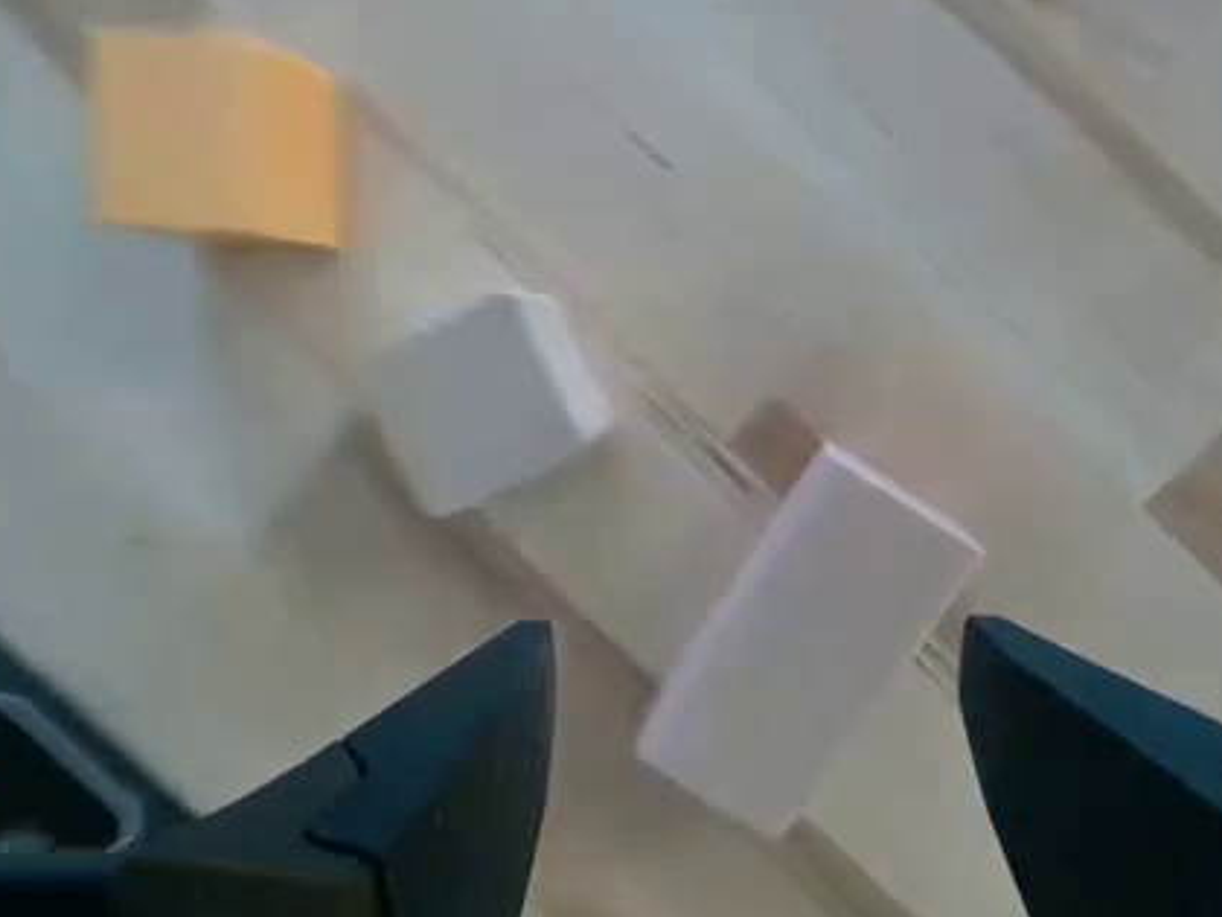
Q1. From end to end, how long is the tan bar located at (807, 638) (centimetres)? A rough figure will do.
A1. It's 7 cm long.

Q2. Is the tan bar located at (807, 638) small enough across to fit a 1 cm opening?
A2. nope

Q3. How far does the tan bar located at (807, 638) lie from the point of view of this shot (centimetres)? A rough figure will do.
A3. Maybe 16 cm.

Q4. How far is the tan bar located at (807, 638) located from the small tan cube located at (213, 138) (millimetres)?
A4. They're about 128 mm apart.

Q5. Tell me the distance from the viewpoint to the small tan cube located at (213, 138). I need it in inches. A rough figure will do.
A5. About 6 in.

